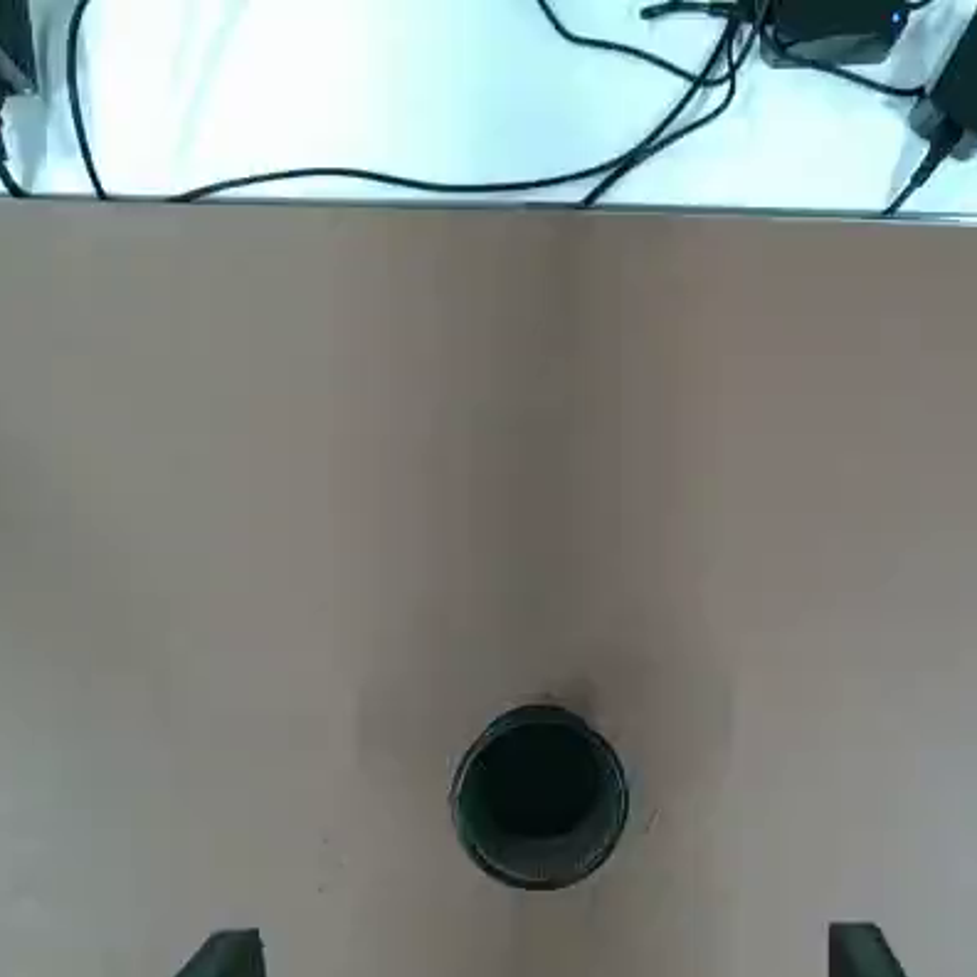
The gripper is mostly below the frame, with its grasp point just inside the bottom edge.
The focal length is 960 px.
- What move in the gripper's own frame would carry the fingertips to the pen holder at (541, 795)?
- It's 3.1 cm to the left, 10.6 cm down and 38.8 cm forward.
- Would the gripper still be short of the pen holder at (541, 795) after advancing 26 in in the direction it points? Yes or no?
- no
